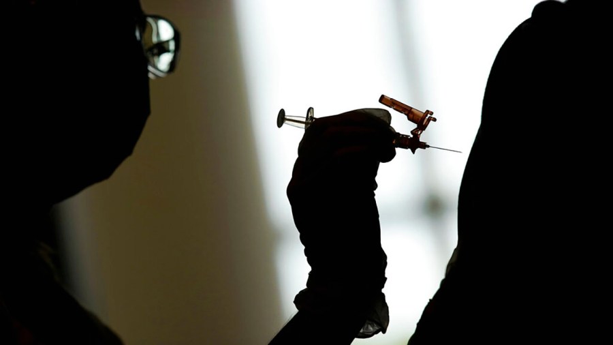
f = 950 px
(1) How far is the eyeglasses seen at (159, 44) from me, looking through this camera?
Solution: approximately 22.7 inches
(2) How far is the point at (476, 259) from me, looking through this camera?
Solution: approximately 23.2 inches
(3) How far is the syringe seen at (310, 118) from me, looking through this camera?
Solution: approximately 30.1 inches
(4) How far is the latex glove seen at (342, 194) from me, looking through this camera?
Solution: approximately 28.4 inches
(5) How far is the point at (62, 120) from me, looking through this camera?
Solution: approximately 21.1 inches
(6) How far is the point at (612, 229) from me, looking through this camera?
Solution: approximately 21.7 inches
